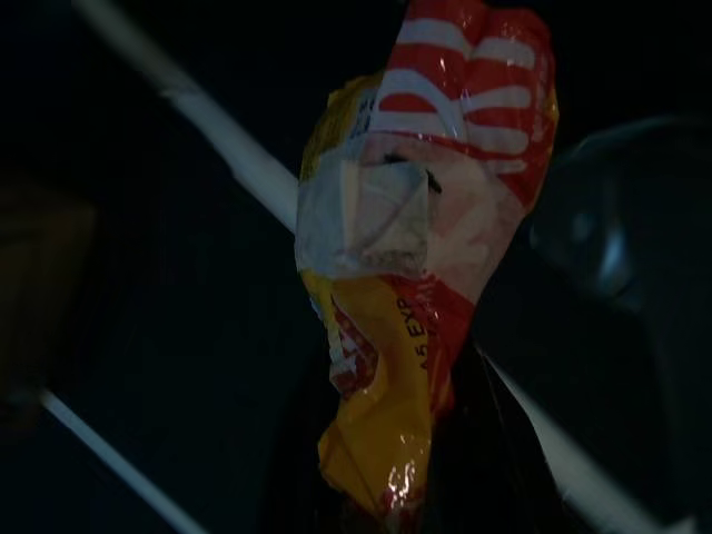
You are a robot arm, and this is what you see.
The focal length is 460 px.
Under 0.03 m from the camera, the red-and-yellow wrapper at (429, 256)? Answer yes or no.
no
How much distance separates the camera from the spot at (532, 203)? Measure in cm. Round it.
8 cm
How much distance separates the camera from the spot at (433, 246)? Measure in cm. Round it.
7 cm
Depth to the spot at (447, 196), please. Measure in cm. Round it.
7 cm
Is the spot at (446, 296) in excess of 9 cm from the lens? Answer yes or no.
no
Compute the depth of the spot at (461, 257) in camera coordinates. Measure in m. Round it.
0.07 m
